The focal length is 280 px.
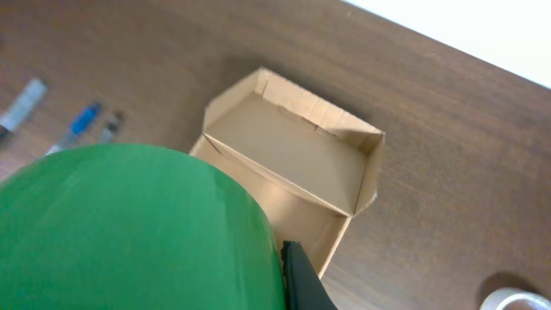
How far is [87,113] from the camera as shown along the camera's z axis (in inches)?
16.81

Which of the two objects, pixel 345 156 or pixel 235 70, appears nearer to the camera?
pixel 345 156

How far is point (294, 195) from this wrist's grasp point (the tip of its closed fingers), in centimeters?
30.0

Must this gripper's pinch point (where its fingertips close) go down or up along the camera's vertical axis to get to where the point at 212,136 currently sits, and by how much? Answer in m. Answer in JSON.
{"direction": "up", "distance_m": 0.055}

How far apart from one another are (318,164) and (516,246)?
305mm

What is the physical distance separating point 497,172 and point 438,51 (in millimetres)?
208

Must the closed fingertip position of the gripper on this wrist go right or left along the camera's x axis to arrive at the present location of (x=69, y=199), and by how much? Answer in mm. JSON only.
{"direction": "left", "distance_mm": 44}

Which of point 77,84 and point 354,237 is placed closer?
point 354,237

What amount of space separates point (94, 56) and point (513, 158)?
0.675 metres

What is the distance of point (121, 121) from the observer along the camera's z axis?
0.432 meters

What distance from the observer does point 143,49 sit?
1.497 feet

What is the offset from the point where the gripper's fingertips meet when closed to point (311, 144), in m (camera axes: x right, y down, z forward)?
(0.053, -0.048, 0.295)

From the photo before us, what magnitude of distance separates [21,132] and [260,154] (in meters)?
0.387

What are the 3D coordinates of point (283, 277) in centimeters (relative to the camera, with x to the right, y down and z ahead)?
(0.3, 3.5, 7.8)

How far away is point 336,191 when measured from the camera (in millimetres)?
339

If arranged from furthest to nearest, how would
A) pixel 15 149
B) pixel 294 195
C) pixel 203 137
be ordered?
pixel 15 149, pixel 294 195, pixel 203 137

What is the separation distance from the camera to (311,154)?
14.72 inches

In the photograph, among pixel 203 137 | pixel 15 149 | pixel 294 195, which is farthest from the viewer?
pixel 15 149

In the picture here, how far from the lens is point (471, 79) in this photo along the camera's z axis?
17.24 inches

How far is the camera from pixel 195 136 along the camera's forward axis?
42.6cm

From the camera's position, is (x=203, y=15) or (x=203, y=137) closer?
(x=203, y=137)

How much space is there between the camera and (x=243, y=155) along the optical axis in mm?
331

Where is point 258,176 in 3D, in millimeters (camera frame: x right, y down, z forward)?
(-21, 33, 404)

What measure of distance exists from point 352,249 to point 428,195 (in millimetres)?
136

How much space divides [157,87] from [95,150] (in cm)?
40.6

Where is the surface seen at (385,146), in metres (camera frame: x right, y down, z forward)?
(0.169, -0.011, 0.419)

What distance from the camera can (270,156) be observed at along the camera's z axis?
34.4cm
